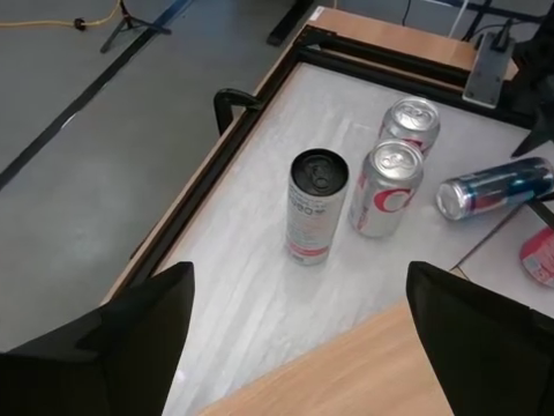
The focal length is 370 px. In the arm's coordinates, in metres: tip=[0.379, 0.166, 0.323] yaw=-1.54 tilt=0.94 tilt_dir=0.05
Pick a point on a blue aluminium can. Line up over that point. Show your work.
Blue aluminium can: at (504, 185)
Spot straight below the gripper: (285, 402)
Error right in the picture ~ 0.276 m
Error up in the picture ~ 0.234 m
Picture right, in the arm's axes = (cos(yaw), sin(yaw)) = (cos(-1.54), sin(-1.54)) = (0.031, -1.000)
Picture up, in the arm's axes = (-sin(yaw), cos(yaw)) = (1.000, 0.031)
Move = error right * picture right + error up * picture up = 0.276 * (0.031, -1.000) + 0.234 * (1.000, 0.031) = (0.243, -0.269) m
Target = tip + move = (0.379, 0.166) + (0.243, -0.269) = (0.622, -0.103) m
Distance to move = sqrt(0.243**2 + (-0.269)**2) = 0.363 m
Lined up to begin with (within 0.02 m)? 0.363 >= 0.02, so no
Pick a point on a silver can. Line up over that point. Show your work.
Silver can: at (410, 125)
Spot straight below the gripper: (285, 402)
Error right in the picture ~ 0.147 m
Error up in the picture ~ 0.267 m
Picture right, in the arm's axes = (cos(yaw), sin(yaw)) = (cos(-1.54), sin(-1.54)) = (0.031, -1.000)
Picture up, in the arm's axes = (-sin(yaw), cos(yaw)) = (1.000, 0.031)
Move = error right * picture right + error up * picture up = 0.147 * (0.031, -1.000) + 0.267 * (1.000, 0.031) = (0.272, -0.139) m
Target = tip + move = (0.379, 0.166) + (0.272, -0.139) = (0.651, 0.027) m
Distance to move = sqrt(0.272**2 + (-0.139)**2) = 0.305 m
Lined up to begin with (within 0.02 m)? 0.305 >= 0.02, so no
